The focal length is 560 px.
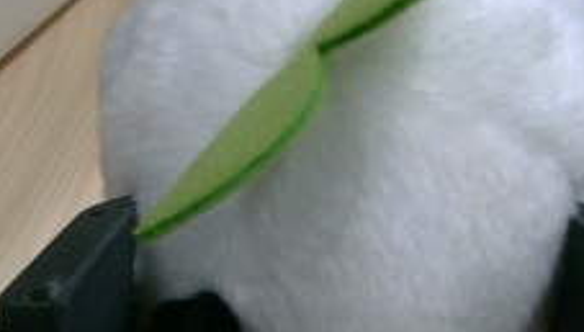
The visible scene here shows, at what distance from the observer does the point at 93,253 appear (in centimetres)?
7.6

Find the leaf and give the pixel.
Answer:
(312, 93)

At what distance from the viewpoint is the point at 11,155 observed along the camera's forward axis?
1.042 ft

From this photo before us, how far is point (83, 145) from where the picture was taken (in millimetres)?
326

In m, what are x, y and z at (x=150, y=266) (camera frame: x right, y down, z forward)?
(-0.023, 0.016, 0.089)

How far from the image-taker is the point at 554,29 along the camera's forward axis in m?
0.085

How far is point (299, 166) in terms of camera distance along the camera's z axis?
0.080m

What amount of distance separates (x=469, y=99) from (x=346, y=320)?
36mm

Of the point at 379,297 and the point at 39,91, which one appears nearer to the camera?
the point at 379,297

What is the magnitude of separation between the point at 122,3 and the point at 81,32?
39 mm

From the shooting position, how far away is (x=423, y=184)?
0.259ft

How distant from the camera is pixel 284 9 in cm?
8.7

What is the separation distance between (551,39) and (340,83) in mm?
33

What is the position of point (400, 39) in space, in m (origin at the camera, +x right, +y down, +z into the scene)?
(0.016, -0.018, 0.081)

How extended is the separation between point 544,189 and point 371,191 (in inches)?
1.06

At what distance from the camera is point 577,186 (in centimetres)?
8.9

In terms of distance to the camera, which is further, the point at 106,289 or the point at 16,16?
the point at 16,16
